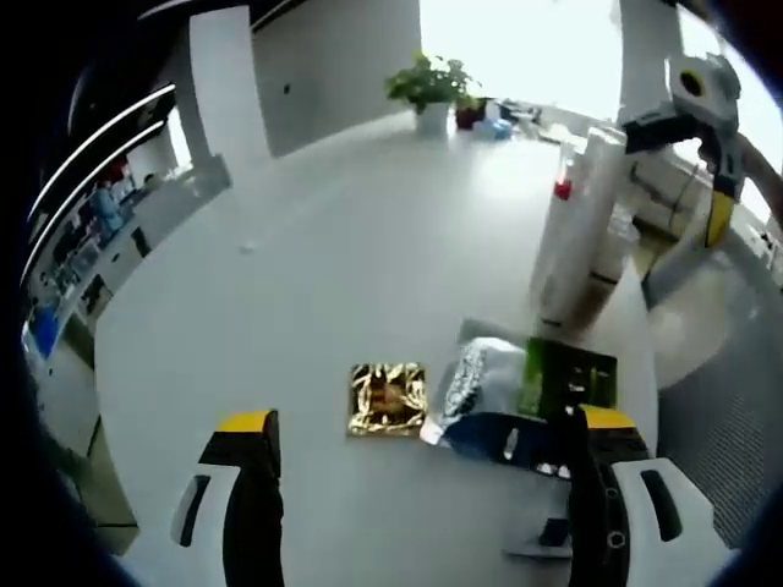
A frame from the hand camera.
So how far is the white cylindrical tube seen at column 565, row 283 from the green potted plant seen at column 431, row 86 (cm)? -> 95.8
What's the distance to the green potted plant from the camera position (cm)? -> 71.3
